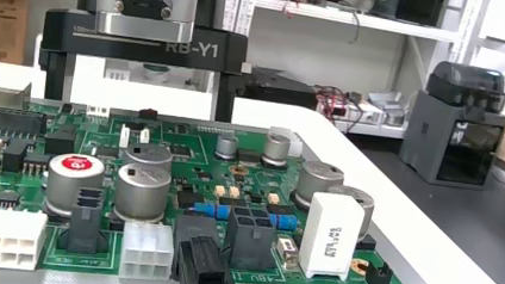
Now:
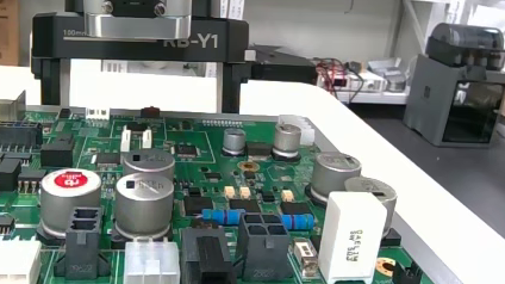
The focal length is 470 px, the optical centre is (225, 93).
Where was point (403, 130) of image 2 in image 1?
[398, 164]
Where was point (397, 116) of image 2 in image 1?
[393, 150]
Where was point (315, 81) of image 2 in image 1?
[314, 108]
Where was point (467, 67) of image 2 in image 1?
[466, 107]
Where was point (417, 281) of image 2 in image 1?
[387, 280]
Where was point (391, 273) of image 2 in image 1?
[364, 273]
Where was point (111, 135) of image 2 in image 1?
[110, 131]
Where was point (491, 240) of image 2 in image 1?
[473, 273]
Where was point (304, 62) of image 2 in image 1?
[304, 88]
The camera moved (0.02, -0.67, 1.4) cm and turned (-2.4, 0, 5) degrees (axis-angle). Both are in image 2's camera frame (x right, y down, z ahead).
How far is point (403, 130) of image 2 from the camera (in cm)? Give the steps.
In image 1: (398, 164)
Lens distortion: small
Without the rotation = (398, 164) rotated by (2.4, 0, -5) degrees = (402, 129)
Shift in x = 402 - 403 = -1 px, too small to triangulate
Depth ≈ 283.5 cm
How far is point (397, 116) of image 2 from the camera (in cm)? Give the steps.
In image 1: (393, 150)
Lens distortion: small
Without the rotation = (393, 150) rotated by (2.4, 0, -5) degrees = (396, 115)
Shift in x = 396 - 397 = -1 px, too small to triangulate
Depth ≈ 304.7 cm
